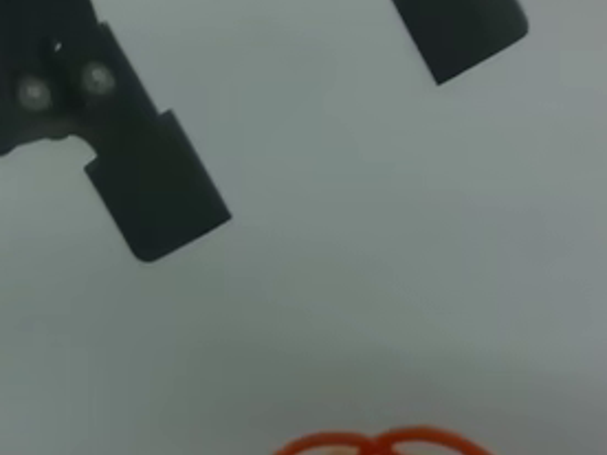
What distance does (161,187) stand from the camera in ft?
0.572

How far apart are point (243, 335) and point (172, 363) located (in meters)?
0.020

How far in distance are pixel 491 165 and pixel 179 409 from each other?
0.115 metres

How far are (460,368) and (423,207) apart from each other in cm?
4.9

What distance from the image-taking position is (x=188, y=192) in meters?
0.174

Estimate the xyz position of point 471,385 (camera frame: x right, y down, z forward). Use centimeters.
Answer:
(4.3, 4.0, 34.2)

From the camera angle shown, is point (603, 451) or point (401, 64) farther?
point (401, 64)

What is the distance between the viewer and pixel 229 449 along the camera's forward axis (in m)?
0.325

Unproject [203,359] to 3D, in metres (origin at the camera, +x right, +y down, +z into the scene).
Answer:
(-0.025, 0.034, 0.338)

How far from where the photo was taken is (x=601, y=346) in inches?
13.88

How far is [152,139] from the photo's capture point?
0.171m

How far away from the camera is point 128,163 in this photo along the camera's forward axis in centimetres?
17.2

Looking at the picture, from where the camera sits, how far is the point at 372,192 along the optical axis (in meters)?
0.370

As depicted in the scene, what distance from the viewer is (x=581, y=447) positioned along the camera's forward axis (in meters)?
0.336

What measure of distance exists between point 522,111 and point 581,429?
0.098 m

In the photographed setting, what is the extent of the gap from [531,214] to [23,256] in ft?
0.453

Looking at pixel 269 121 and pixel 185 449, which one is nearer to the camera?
pixel 185 449

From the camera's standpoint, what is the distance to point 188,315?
0.344 m

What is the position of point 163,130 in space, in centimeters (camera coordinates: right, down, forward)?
(-1.8, -1.2, 17.0)

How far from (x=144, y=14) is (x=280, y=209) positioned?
0.252ft
